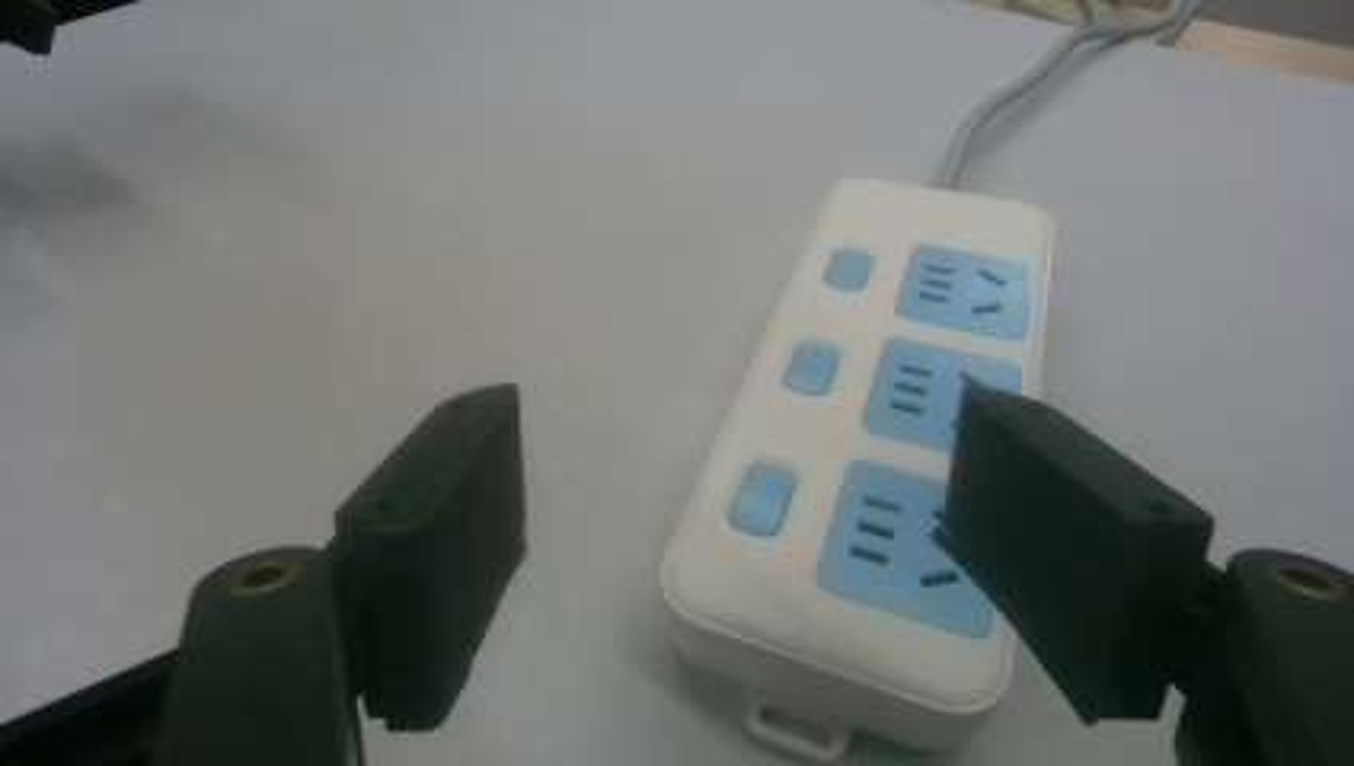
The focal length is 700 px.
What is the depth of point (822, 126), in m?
0.314
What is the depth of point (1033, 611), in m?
0.081
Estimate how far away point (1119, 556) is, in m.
0.068
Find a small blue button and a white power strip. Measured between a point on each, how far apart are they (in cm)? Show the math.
Small blue button: pixel (768, 483), depth ~ 15.9 cm
White power strip: pixel (828, 611), depth ~ 13.8 cm
Difference in the image plane ~ 2.4 cm
Depth difference = 15.9 - 13.8 = 2.1 cm
Straight-line distance = sqrt(difference in the image plane**2 + depth difference**2) = sqrt(2.4**2 + 2.1**2) = 3.2 cm
